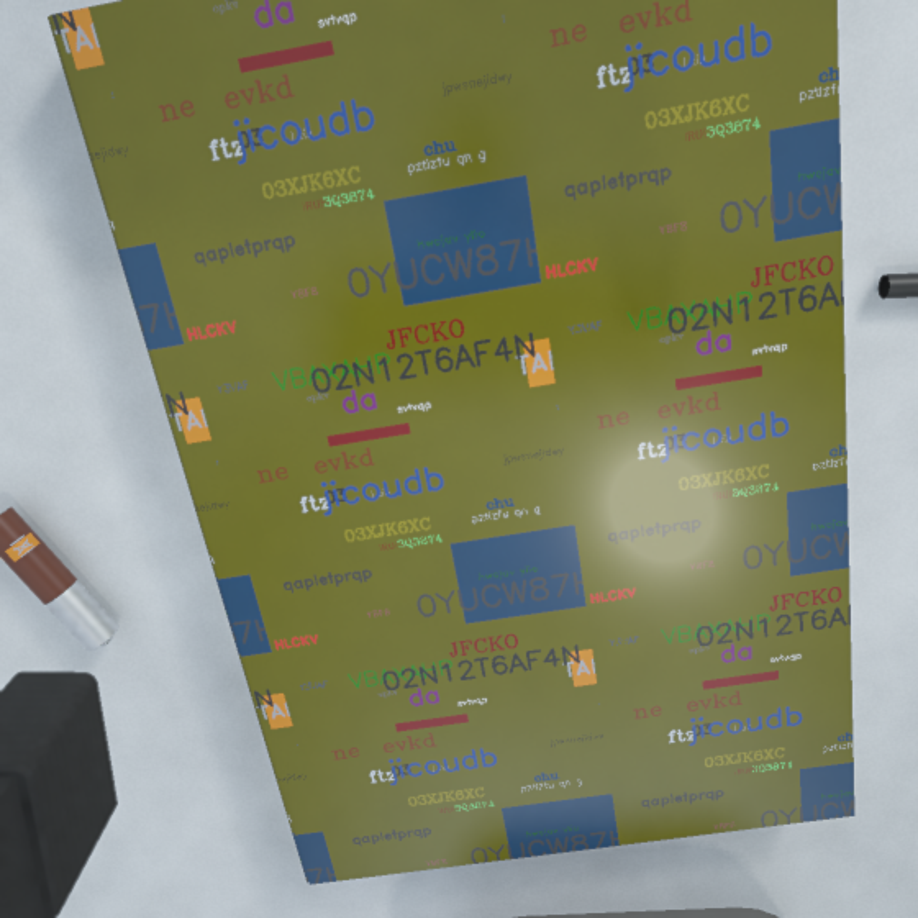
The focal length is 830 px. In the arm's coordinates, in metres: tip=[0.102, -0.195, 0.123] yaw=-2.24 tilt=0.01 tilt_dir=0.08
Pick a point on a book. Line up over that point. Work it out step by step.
Book: pixel (500, 400)
Going straight down, the gripper lands at: (504, 467)
Error right in the image ≈ -0.002 m
Error up in the image ≈ 0.017 m
Image right, in the arm's axes = (cos(yaw), sin(yaw)) = (cos(-2.24), sin(-2.24)) = (-0.620, -0.784)
Image up, in the arm's axes = (-sin(yaw), cos(yaw)) = (0.784, -0.620)
Move = error right × image right + error up × image up = -0.002 × (-0.620, -0.784) + 0.017 × (0.784, -0.620) = (0.015, -0.009) m
New position = tip + move = (0.102, -0.195) + (0.015, -0.009) = (0.117, -0.204) m
Distance to move = √(0.015² + (-0.009)²) = 0.017 m
Lined up before moving (within 0.02 m)? 0.017 < 0.02, so yes
